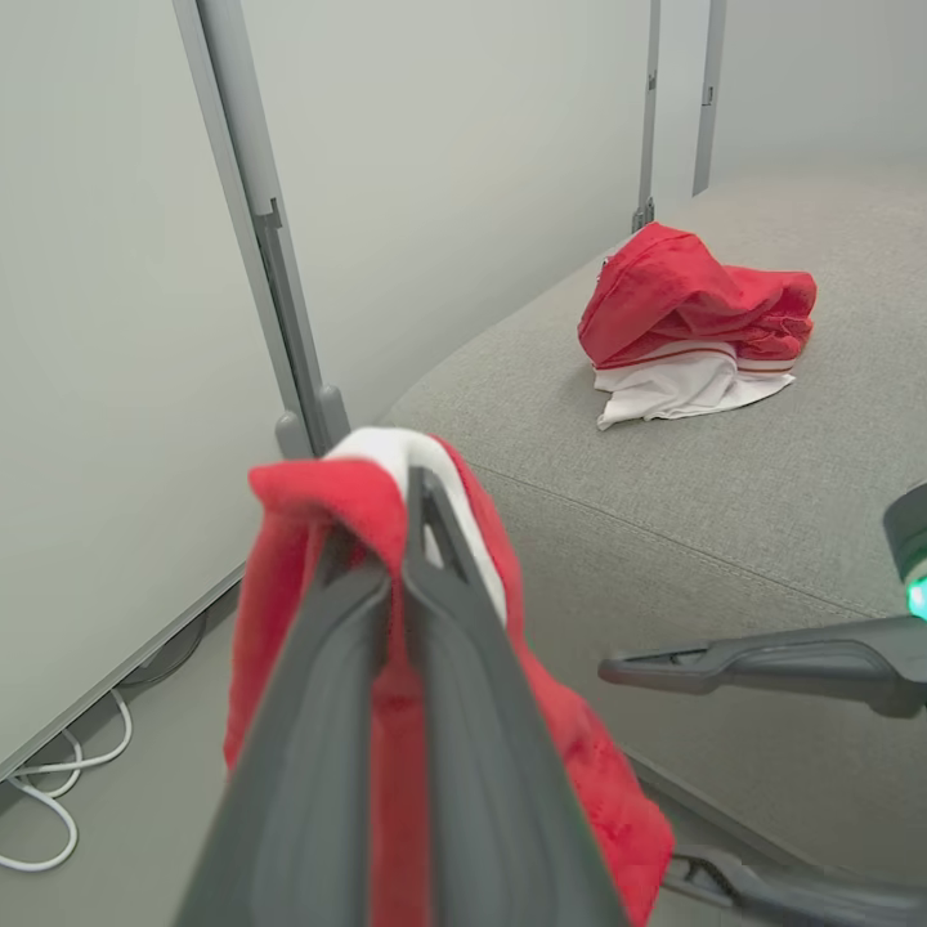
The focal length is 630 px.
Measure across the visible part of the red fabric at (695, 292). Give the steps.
Real size ≈ 17.1 cm
Opposite edges: (590, 298), (816, 286)
Size in pixels = √((816 - 590)² + (298 - 286)²) = 226 px
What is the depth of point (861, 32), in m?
1.082
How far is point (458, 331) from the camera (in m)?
1.083
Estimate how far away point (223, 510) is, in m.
0.787
